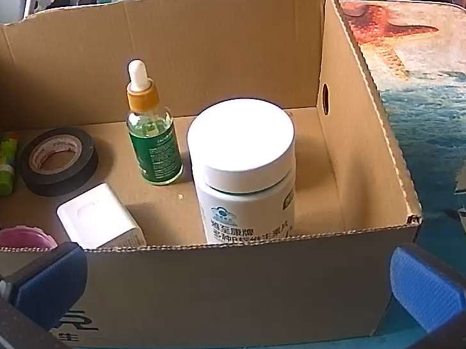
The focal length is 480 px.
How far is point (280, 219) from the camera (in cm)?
24.8
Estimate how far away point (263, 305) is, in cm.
21.4
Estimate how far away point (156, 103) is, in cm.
32.5
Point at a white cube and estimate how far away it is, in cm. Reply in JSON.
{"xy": [100, 225], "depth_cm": 30.1}
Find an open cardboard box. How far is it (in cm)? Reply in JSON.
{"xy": [365, 129], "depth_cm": 25.3}
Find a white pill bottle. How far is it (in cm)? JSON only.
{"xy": [244, 167], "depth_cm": 22.0}
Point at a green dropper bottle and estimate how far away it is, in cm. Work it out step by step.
Location: (154, 135)
Opposite edges: (127, 128), (171, 116)
Apparent size = √((171 - 127)² + (128 - 116)²) = 46 px
Physical size ≈ 3.3 cm
Distance = focal length · physical size / apparent size = 480 · 3.3 / 46 = 34.4 cm
